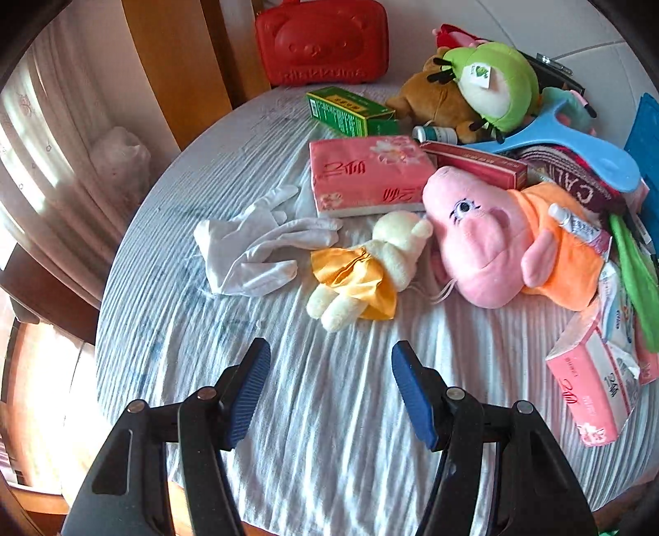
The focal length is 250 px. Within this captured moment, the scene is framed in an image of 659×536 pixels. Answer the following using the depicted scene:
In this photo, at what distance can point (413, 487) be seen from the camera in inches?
4.82

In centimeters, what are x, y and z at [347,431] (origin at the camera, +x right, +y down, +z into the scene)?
(1.3, 10.4, 15.1)

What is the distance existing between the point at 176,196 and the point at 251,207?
0.503ft

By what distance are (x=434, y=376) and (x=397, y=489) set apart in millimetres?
113

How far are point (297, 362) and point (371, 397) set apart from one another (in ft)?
0.193

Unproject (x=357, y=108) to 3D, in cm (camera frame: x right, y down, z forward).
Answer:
(3.8, -22.5, 27.9)

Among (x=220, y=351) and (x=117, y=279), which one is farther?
(x=117, y=279)

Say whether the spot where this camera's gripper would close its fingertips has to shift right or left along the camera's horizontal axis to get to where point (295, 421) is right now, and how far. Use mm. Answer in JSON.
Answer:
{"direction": "left", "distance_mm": 23}

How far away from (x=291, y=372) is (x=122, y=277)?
0.250 meters

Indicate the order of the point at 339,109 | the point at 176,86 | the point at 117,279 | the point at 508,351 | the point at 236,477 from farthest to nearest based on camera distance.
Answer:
1. the point at 176,86
2. the point at 339,109
3. the point at 117,279
4. the point at 508,351
5. the point at 236,477

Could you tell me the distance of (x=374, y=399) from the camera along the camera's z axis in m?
0.160

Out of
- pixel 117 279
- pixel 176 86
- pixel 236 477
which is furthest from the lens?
pixel 176 86

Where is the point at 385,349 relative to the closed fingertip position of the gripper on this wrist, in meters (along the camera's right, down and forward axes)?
(0.042, 0.017, 0.046)

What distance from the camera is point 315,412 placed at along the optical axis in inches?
6.29

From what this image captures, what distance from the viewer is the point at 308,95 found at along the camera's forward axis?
1.082 feet

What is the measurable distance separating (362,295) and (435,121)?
0.286 m

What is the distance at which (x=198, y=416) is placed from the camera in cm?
6.2

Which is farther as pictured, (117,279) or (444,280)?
(117,279)

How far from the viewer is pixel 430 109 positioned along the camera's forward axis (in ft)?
0.883

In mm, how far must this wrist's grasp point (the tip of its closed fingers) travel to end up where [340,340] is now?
56

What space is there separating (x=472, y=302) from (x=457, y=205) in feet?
0.246

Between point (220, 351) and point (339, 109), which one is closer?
point (220, 351)

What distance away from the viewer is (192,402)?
0.222ft

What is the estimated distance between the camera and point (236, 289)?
0.661 feet

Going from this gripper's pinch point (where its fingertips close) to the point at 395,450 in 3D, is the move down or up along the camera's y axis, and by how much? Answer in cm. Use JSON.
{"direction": "down", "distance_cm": 8.2}

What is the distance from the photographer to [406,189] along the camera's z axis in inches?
7.97

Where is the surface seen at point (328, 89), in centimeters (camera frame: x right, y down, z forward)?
(0.0, -30.9, 32.9)
